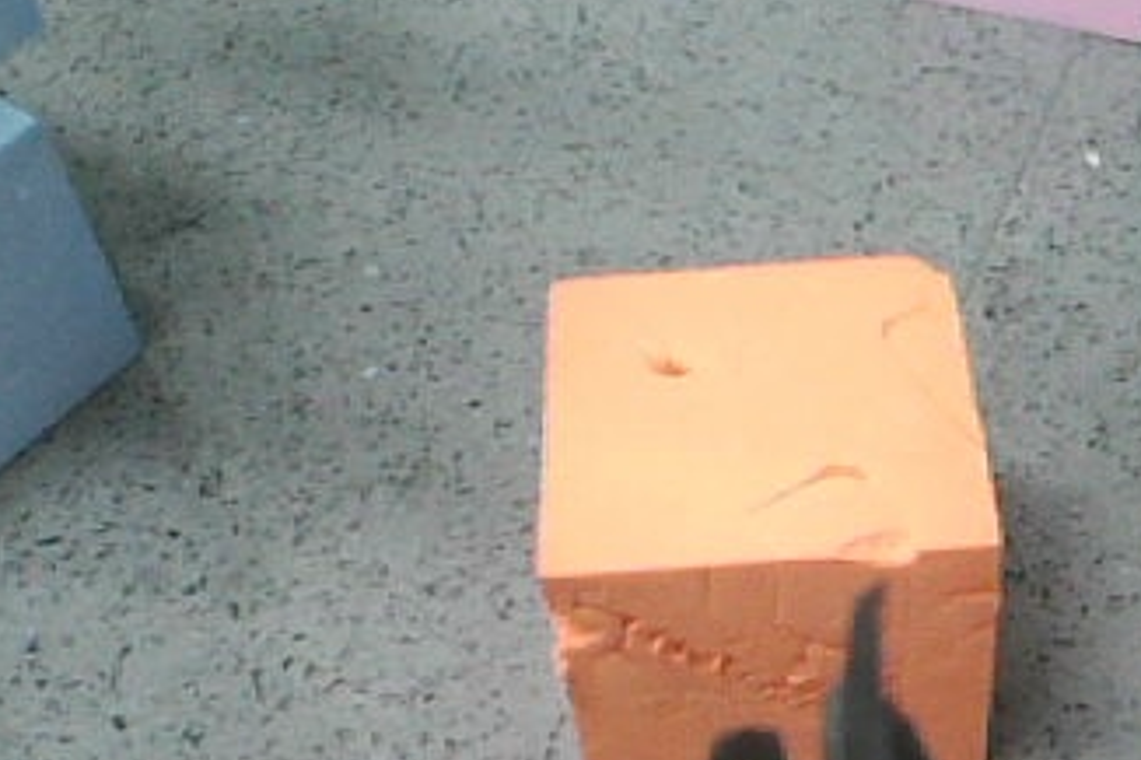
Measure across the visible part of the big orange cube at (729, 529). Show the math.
True size ~ 6.2 cm
Edge pixels: (539, 546), (996, 507)
Size in pixels = sqrt((996 - 539)**2 + (546 - 507)**2) = 459 px
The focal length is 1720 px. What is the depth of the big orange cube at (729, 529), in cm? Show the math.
Depth = focal length * true size / size in pixels = 1720 * 6.2 / 459 = 23.2 cm
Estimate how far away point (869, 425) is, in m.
0.246
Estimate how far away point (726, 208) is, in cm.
37.1
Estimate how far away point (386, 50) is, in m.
0.416
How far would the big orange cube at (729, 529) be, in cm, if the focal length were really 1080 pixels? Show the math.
Depth = focal length * true size / size in pixels = 1080 * 6.2 / 459 = 14.6 cm
